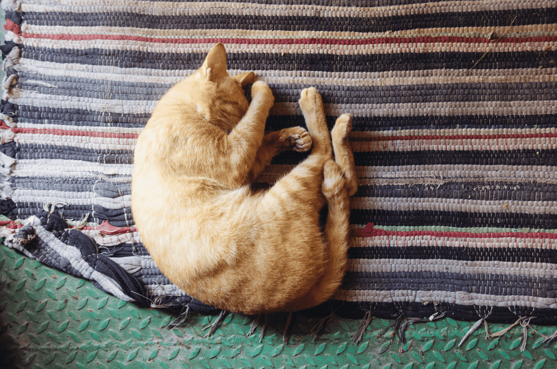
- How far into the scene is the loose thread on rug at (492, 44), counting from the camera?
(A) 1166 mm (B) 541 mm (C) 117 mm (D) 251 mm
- B
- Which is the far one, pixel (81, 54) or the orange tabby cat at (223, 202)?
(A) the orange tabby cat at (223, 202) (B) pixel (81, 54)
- B
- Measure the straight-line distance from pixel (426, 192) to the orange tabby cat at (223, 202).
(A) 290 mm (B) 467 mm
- A
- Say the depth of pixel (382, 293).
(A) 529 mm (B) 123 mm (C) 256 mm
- A
